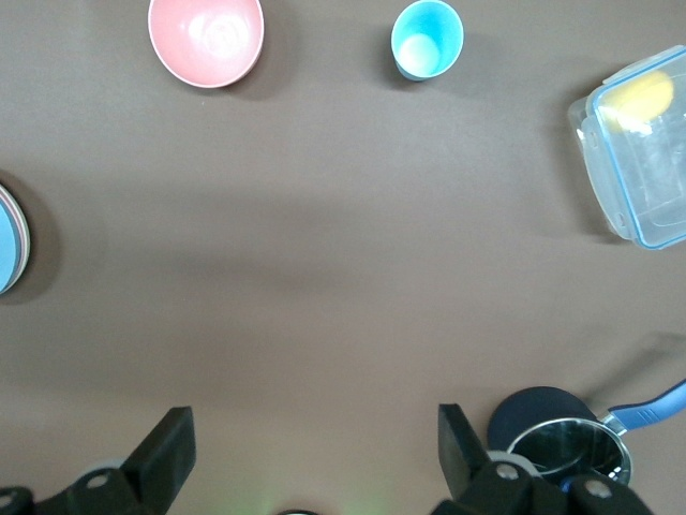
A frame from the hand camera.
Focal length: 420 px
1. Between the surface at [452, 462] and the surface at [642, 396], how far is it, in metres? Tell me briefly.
Going straight from the surface at [642, 396] to the surface at [452, 462] covers 0.641 m.
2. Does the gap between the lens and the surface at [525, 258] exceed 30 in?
no
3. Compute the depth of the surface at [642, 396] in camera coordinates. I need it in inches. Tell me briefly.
Along the camera's viewing axis, the surface at [642, 396] is 23.8 in out.
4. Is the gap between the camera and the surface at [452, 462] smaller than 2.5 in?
no
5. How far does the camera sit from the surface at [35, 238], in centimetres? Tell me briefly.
The surface at [35, 238] lies at roughly 59.7 cm from the camera.
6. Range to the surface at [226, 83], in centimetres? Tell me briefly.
The range from the camera to the surface at [226, 83] is 50.0 cm.
